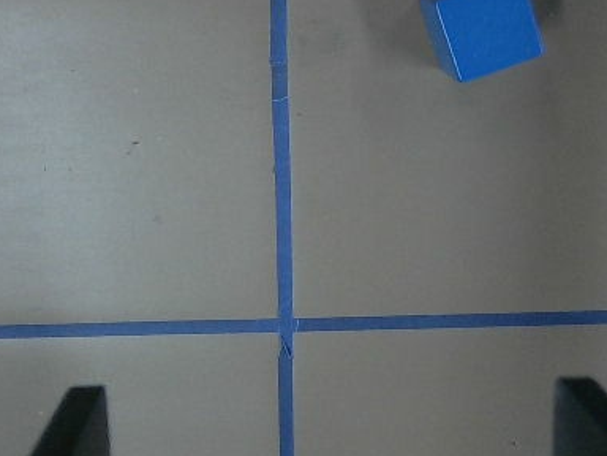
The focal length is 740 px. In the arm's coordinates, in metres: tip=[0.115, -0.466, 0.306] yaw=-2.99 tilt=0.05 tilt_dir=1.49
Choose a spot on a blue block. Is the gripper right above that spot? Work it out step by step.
Blue block: pixel (481, 21)
Where the gripper would land: (297, 144)
Gap right in the picture ~ 0.100 m
Gap up in the picture ~ 0.076 m
Picture right, in the arm's axes = (cos(yaw), sin(yaw)) = (cos(-2.99), sin(-2.99)) = (-0.989, -0.151)
Picture up, in the arm's axes = (-sin(yaw), cos(yaw)) = (0.151, -0.989)
Move = gap right * picture right + gap up * picture up = 0.100 * (-0.989, -0.151) + 0.076 * (0.151, -0.989) = (-0.087, -0.090) m
Target = tip + move = (0.115, -0.466) + (-0.087, -0.090) = (0.028, -0.556) m
Distance to move = sqrt((-0.087)**2 + (-0.090)**2) = 0.125 m
Lined up (within 0.02 m)? 0.125 >= 0.02, so no
